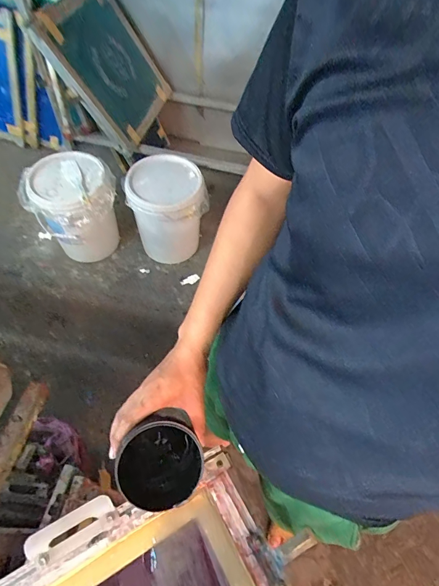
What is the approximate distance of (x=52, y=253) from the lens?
5.127 ft

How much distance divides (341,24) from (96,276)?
1.47 meters

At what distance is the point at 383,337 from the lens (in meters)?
0.23

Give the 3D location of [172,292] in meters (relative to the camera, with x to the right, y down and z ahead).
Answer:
(-0.205, -0.001, 1.609)

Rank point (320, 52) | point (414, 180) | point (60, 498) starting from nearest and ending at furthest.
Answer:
point (414, 180) < point (320, 52) < point (60, 498)

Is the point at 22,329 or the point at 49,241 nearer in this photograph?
the point at 22,329

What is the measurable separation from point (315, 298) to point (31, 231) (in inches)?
66.37

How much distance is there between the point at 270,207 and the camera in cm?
43.6

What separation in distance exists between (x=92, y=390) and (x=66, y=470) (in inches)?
20.27

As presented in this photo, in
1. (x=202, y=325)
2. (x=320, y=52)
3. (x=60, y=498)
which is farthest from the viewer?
(x=60, y=498)

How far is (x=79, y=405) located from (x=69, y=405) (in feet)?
0.11

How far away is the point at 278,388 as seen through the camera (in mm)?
315

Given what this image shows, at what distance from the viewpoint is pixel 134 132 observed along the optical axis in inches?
62.54

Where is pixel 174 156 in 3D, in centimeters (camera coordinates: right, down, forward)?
(-18.3, -55.0, 150.1)

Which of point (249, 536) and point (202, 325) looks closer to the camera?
point (202, 325)

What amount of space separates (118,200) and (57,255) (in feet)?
1.22

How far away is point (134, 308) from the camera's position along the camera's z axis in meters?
1.55

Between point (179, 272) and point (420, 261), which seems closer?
point (420, 261)

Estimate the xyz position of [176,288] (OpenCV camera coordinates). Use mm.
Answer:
(-187, -17, 1617)

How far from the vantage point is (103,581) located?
52.2 cm

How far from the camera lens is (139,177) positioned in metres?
1.39

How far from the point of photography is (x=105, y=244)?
63.53 inches

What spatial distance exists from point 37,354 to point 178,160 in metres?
0.94
